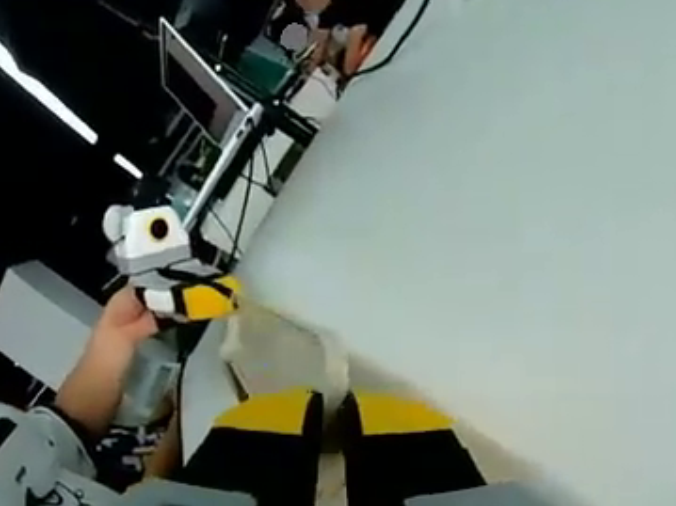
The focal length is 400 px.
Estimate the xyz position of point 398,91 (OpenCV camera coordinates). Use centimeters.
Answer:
(6.7, -17.8, 40.9)

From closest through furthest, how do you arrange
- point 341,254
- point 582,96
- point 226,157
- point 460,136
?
point 582,96 < point 460,136 < point 341,254 < point 226,157

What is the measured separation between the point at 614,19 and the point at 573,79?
0.148ft

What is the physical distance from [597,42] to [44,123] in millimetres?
4502

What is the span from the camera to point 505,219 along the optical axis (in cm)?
15.5

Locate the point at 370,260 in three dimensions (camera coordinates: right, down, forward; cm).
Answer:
(2.0, 0.5, 24.5)

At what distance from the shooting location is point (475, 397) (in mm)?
120

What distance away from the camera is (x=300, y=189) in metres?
0.556

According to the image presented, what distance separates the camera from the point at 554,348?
0.340ft

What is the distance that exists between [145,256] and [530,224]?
0.360 m

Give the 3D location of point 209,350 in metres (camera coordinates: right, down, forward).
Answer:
(-0.163, 0.129, 0.483)

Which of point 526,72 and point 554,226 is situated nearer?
point 554,226

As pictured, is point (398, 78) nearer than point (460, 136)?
No

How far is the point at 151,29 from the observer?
27.97 inches

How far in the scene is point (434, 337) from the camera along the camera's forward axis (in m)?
0.156

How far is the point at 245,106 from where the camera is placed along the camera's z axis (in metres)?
0.625

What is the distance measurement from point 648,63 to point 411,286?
151 mm

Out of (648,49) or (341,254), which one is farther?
(341,254)

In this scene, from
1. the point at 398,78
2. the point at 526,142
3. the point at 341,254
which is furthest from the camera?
the point at 398,78

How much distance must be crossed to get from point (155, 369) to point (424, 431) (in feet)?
10.089

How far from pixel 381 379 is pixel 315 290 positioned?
136mm

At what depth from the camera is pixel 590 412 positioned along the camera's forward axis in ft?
0.269

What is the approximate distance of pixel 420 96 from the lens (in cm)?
33.4
